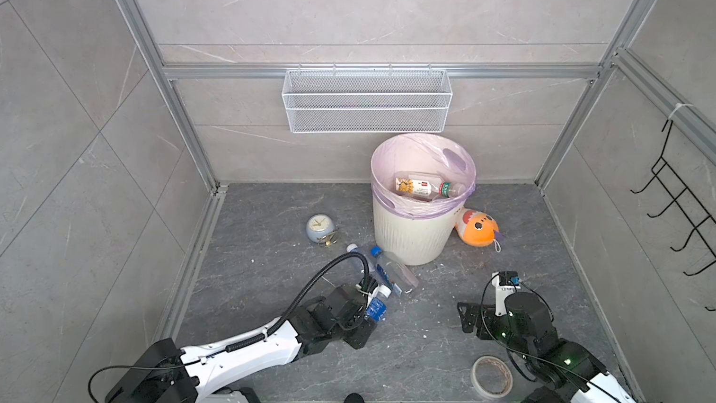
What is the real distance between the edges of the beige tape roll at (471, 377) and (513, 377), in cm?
10.0
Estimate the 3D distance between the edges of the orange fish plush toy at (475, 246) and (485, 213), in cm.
10.0
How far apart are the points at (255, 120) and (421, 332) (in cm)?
78.3
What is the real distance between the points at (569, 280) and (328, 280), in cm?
69.5
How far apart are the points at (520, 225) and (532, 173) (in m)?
0.250
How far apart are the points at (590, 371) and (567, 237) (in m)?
0.705
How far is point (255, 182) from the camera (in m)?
1.241
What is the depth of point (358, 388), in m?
0.812
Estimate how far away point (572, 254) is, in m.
1.108
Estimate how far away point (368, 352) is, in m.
0.866
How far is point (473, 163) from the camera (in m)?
0.864
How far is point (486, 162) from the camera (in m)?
1.196
